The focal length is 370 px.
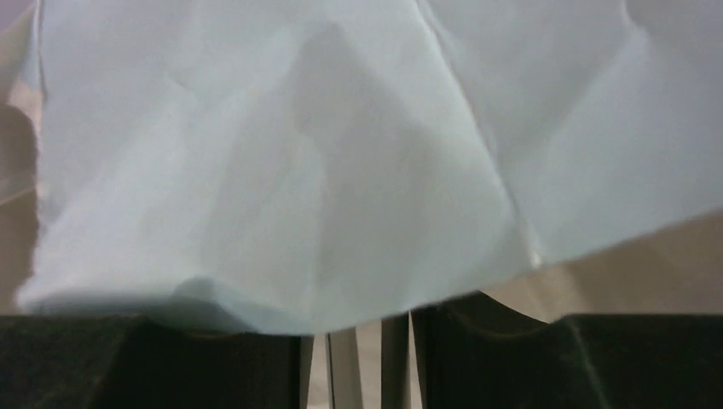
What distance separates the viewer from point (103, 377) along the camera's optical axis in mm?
31

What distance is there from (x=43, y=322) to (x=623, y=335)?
55 mm

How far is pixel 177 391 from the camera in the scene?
39 mm

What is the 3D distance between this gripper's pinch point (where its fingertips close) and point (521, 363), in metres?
0.11

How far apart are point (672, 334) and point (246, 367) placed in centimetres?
5.2

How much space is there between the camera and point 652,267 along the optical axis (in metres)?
0.13

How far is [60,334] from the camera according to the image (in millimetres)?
34

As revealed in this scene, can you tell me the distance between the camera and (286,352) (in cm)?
7.3

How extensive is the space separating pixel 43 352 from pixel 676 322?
5.8cm

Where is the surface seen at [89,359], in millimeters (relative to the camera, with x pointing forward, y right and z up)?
(32, -25, -13)

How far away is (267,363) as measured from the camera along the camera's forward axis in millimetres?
61

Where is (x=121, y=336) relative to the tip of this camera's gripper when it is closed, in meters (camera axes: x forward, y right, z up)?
(-0.116, -0.021, 0.004)

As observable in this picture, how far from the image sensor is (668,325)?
0.03 m

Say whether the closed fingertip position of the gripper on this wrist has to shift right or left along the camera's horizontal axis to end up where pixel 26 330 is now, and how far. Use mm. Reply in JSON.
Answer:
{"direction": "left", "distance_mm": 32}

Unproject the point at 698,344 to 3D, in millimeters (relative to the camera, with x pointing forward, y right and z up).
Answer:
(33, 30, -12)

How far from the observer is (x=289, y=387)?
0.248 feet

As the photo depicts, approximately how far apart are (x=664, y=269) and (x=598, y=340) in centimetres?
12.1

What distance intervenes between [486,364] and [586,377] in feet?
0.07

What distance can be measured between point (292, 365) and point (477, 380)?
0.04m

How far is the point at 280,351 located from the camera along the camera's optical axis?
0.07m

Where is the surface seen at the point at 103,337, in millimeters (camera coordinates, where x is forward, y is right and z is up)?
(34, -25, -12)
